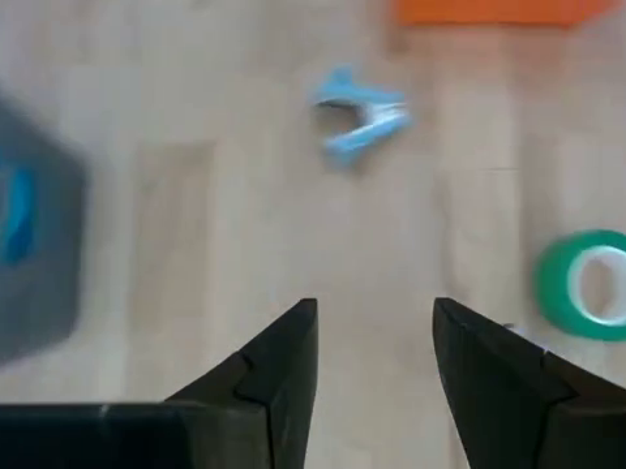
Looking at this photo, what's the depth of the spot at pixel column 504, row 160, in inches? A rough figure will do. Write numbers in words.

Ten inches.

Need to know if the spot at pixel column 556, row 261 is further from the camera than the spot at pixel column 419, row 46.

No.

How far is the spot at pixel column 462, row 215 located from the spot at pixel column 419, row 46, in inches? A rough figure will do. Write numbers in words.

Four inches.

camera to the spot at pixel column 433, row 179 distance pls
Give it in inches. A rough figure will do. Write numbers in words.

Ten inches.

Find the distance between the spot at pixel column 17, row 183 and the camera. Give it in inches. A rough figure will do. Write numbers in words.

Nine inches.

